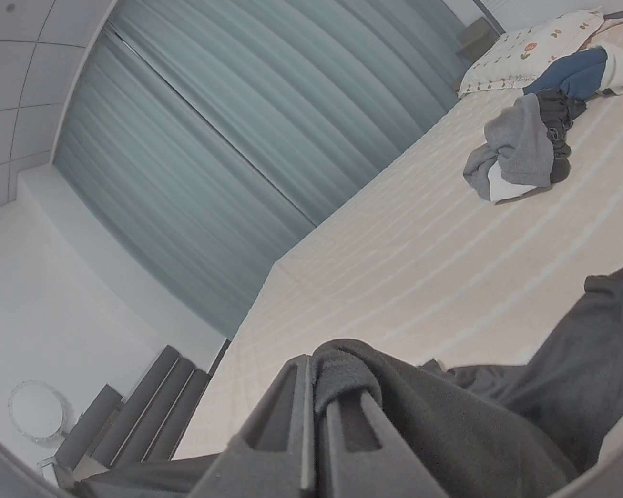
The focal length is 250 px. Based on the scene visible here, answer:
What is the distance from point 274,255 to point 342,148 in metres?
0.97

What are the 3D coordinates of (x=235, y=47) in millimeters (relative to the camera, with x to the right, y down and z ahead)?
(-501, -1312, 1272)

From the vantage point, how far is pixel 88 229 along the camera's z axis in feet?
6.45

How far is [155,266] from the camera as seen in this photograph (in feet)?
7.35

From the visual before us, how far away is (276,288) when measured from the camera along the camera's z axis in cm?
117.1

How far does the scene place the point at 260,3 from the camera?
1118 millimetres

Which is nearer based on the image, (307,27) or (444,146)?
(444,146)

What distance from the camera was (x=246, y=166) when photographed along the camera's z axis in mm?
1652

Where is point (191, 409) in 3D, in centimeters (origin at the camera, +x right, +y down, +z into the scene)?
(-102.5, 140.7, 181.5)

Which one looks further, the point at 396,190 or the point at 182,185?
the point at 182,185

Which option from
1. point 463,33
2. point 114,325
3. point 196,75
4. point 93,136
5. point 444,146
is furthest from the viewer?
point 114,325

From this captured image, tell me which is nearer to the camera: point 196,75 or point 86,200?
point 196,75

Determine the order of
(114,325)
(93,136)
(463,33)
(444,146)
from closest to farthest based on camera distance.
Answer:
(444,146)
(463,33)
(93,136)
(114,325)

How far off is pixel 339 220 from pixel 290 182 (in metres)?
0.63

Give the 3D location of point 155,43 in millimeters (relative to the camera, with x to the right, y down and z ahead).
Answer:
(-1173, -1514, 1268)

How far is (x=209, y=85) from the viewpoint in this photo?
140.5cm

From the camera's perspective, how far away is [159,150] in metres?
1.67

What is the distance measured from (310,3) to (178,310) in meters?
2.85

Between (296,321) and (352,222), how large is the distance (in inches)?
18.92

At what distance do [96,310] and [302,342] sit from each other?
2468mm

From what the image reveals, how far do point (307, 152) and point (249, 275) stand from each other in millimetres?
1140

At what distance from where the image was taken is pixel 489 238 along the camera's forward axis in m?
0.37

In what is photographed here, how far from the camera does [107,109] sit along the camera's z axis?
1.54 m
